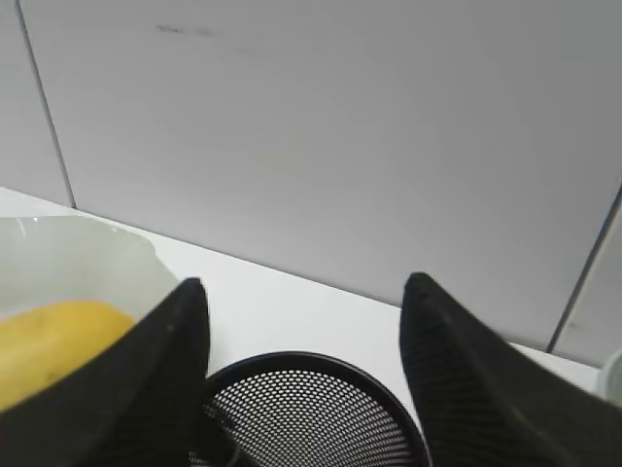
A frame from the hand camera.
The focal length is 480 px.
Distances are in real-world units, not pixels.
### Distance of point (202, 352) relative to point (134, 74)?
13.0 inches

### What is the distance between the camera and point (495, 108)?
11.6 inches

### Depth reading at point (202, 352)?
4.4 inches

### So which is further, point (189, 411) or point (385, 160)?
point (385, 160)

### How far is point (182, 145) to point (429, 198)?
8.2 inches

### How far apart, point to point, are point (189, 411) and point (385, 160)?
10.3 inches

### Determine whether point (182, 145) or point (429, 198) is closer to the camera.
point (429, 198)

